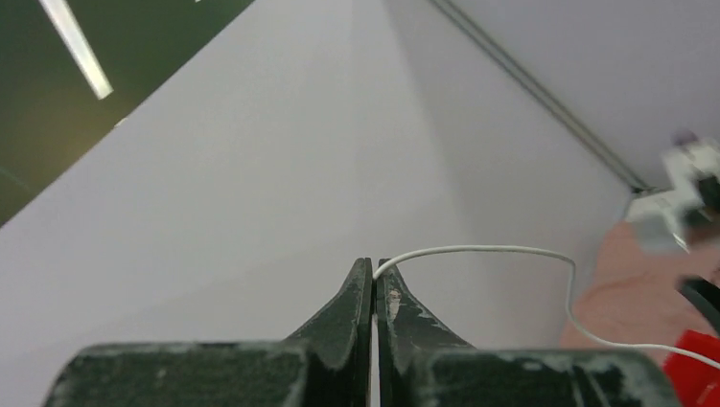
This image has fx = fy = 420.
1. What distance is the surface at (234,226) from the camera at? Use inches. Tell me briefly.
Approximately 28.2 in.
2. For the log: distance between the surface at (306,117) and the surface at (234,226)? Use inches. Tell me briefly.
Just about 9.7 in.
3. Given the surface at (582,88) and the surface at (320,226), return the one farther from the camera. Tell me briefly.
Probably the surface at (582,88).
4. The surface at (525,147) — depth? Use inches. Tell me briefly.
Roughly 37.2 in.
